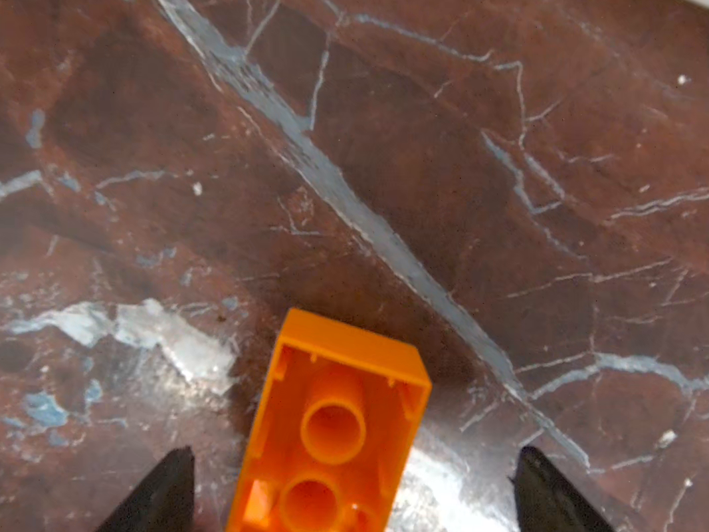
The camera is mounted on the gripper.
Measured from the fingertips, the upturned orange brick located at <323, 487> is 0.2 inches away.
